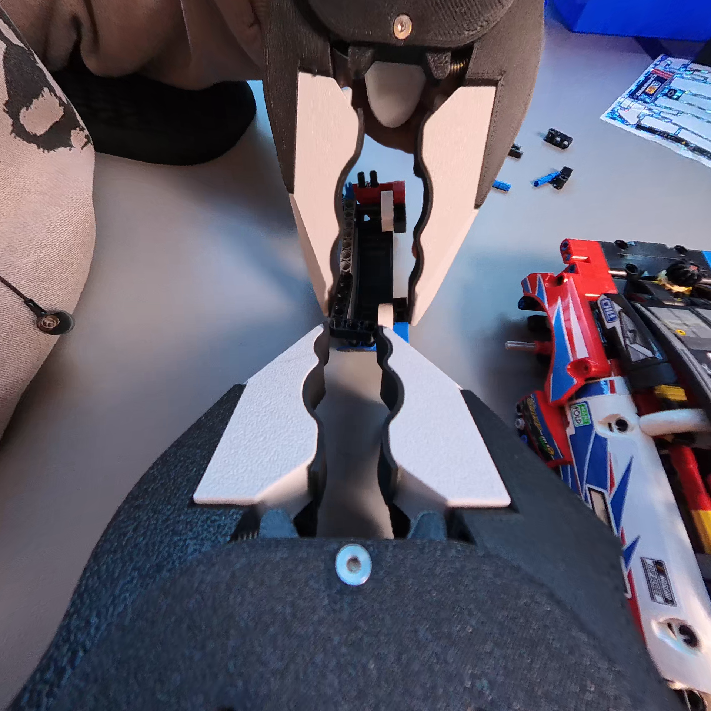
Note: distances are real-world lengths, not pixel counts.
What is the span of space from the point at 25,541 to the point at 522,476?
0.199m

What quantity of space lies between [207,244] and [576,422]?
9.39 inches

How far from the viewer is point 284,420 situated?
3.22 inches

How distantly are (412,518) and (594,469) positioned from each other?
0.096m

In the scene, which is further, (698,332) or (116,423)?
(116,423)

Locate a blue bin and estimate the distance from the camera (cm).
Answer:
(634, 19), 36.8 cm

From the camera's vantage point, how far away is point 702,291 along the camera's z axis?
0.143 metres

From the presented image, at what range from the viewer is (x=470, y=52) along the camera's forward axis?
107 mm

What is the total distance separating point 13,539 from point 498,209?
1.129ft

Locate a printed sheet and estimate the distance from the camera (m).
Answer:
[669, 107], 0.309 m

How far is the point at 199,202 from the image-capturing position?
222 mm

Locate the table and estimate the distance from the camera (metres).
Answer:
[192,269], 0.196 metres

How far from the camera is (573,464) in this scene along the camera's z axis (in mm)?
132

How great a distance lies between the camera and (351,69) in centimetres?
10.9

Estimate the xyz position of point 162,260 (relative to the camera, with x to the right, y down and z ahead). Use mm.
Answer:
(-128, -63, 198)

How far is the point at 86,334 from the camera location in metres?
0.173

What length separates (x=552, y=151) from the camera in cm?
27.2

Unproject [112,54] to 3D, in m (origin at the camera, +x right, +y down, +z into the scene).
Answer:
(-0.175, -0.216, 0.215)

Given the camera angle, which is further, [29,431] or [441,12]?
[29,431]

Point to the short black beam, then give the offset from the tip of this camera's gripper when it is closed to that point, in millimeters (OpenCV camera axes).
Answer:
(352, 329), offset (-2, 1, -6)

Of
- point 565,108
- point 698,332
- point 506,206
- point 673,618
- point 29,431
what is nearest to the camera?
point 673,618
